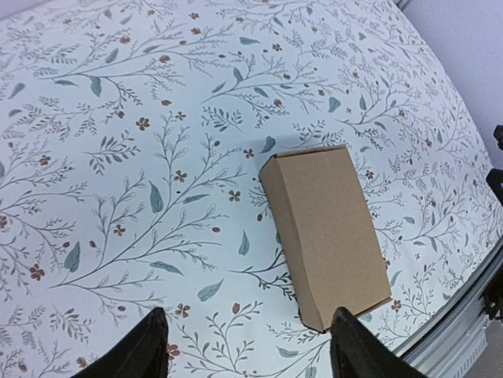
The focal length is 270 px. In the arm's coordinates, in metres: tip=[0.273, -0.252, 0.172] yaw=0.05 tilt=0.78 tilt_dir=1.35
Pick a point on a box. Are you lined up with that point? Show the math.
Box: at (311, 185)
Where the gripper would land if lowered vertically: (206, 288)
Error right in the image ≈ 0.094 m
Error up in the image ≈ 0.100 m
Image right, in the arm's axes = (cos(yaw), sin(yaw)) = (cos(0.05), sin(0.05)) = (0.999, 0.050)
Image up, in the arm's axes = (-sin(yaw), cos(yaw)) = (-0.050, 0.999)
Move = error right * image right + error up * image up = 0.094 * (0.999, 0.050) + 0.100 * (-0.050, 0.999) = (0.089, 0.105) m
Goal = tip + move = (0.273, -0.252) + (0.089, 0.105) = (0.362, -0.147) m
Distance to move = sqrt(0.089^2 + 0.105^2) = 0.138 m
Lined up (within 0.02 m)? 0.138 >= 0.02, so no
